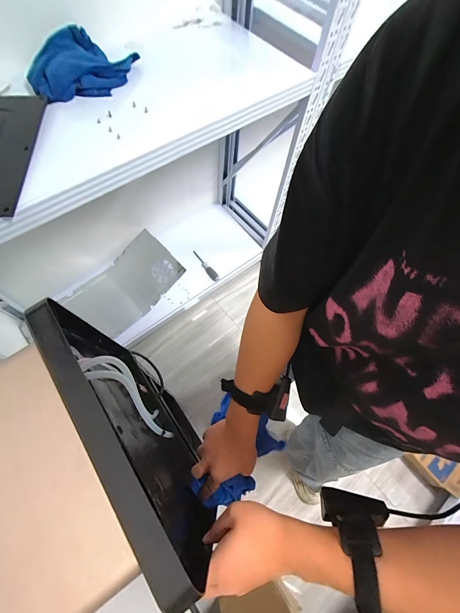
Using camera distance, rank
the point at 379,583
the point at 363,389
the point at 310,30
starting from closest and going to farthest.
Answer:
the point at 379,583 < the point at 363,389 < the point at 310,30

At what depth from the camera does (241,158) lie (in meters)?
1.29

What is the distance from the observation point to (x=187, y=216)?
1.46m

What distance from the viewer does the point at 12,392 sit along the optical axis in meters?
0.28

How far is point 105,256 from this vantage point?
128.1 centimetres

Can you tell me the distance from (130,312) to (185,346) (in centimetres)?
30.3

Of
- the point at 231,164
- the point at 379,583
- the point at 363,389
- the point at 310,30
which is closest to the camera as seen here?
the point at 379,583

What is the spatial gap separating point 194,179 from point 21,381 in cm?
123.0

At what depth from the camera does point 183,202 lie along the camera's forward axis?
137.9 centimetres

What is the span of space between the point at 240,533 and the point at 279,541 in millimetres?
41

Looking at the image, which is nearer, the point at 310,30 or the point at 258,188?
the point at 310,30

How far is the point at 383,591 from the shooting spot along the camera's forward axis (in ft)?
0.78

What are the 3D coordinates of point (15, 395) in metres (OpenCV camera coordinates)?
(-0.216, 0.090, 0.276)

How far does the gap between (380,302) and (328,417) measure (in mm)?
307

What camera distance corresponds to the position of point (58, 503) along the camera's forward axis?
0.24 m

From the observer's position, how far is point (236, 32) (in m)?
0.86

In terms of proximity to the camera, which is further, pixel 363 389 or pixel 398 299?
pixel 363 389

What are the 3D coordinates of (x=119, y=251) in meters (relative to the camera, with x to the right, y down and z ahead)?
(-0.528, -0.264, 1.312)

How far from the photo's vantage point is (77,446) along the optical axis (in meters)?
0.26

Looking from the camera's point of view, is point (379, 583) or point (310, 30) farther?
point (310, 30)

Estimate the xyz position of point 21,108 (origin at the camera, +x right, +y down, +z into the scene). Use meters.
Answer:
(-0.468, -0.445, 0.614)

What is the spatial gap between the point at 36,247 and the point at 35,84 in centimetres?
58.0

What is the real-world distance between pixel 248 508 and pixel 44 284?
3.906 ft
